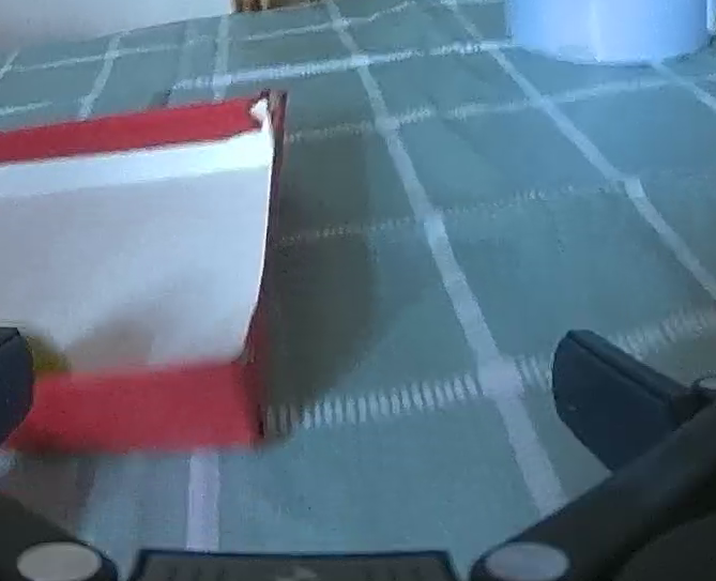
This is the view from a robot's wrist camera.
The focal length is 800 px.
(1) I'd like the distance from the camera to the surface at (318, 241).
Solution: Roughly 32.6 centimetres from the viewpoint.
(2) I wonder if the surface at (640, 2) is further away from the camera than the surface at (474, 329). Reply YES or NO.
Solution: YES.
(3) So which is further, the surface at (26, 499) or the surface at (682, 165)?
Solution: The more distant is the surface at (682, 165).
(4) camera to the surface at (204, 300) distance pls
Solution: Approximately 28.9 centimetres.
(5) Give me the depth of the surface at (453, 286).
Solution: Close to 29.0 centimetres.
